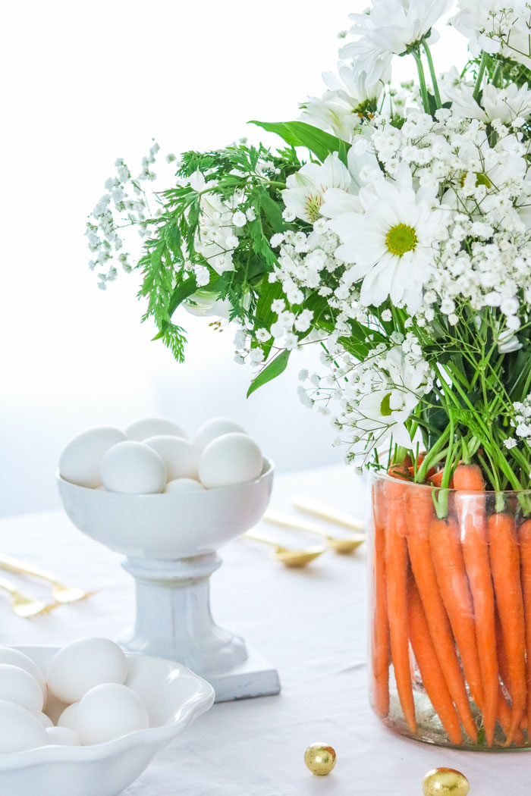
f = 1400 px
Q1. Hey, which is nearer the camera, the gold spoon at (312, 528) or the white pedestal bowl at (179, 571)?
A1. white pedestal bowl

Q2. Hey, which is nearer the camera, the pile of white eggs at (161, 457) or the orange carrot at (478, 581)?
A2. orange carrot

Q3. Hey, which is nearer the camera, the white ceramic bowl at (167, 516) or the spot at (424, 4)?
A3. spot at (424, 4)

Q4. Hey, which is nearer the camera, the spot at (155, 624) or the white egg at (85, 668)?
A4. white egg at (85, 668)

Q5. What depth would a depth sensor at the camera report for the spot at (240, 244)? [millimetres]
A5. 863

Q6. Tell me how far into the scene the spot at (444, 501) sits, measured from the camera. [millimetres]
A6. 905

